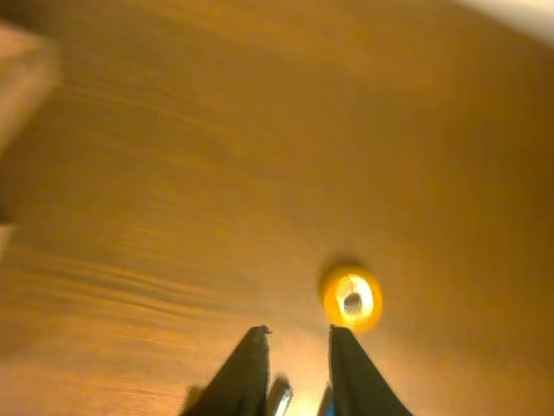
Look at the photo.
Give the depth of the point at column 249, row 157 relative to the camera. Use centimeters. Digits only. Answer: 37.2
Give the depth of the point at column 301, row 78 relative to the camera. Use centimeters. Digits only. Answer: 38.9
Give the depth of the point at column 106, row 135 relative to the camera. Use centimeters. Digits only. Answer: 34.7
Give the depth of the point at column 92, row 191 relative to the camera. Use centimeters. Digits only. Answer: 34.1
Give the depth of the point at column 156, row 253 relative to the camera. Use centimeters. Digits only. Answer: 34.8
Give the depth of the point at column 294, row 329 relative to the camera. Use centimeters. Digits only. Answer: 36.8
